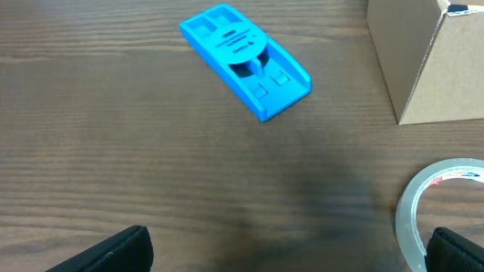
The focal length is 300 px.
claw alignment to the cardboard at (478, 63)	11.5 centimetres right, 3.5 centimetres up.
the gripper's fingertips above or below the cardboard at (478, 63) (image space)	Below.
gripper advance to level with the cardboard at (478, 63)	10.7 centimetres.
